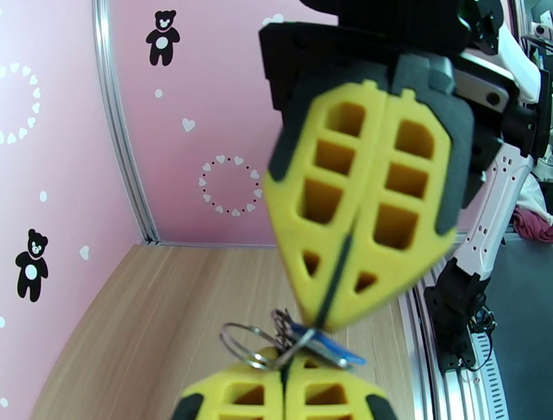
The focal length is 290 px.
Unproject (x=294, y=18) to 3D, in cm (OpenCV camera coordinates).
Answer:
(2.1, -40.9, 48.8)

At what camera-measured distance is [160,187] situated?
2.463ft

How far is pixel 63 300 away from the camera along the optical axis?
0.480 meters

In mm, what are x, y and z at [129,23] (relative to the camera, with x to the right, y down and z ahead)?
(-389, -487, 510)

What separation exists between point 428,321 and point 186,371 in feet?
1.442

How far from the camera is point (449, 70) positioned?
71 millimetres

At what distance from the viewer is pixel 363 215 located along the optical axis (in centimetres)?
6.5

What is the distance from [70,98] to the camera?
19.10 inches

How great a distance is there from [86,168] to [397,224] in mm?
733

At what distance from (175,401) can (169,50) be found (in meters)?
0.717

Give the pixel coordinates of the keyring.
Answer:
(244, 342)

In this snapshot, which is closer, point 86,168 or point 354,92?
point 354,92

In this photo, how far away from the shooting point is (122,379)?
1.293 feet

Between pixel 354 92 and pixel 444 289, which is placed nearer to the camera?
pixel 354 92

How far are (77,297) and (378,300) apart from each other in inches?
28.06

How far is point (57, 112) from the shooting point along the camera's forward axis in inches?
17.95

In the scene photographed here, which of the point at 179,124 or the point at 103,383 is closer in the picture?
the point at 103,383

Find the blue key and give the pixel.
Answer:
(336,352)

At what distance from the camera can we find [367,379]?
1.242 feet
